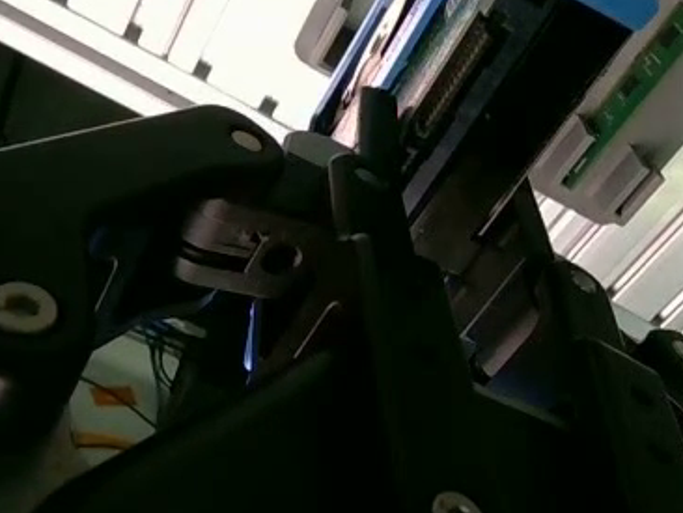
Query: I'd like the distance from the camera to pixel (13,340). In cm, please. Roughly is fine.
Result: approximately 7 centimeters
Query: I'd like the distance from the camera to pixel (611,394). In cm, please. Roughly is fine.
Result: approximately 9 centimeters
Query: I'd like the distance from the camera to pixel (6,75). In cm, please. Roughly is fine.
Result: approximately 128 centimeters
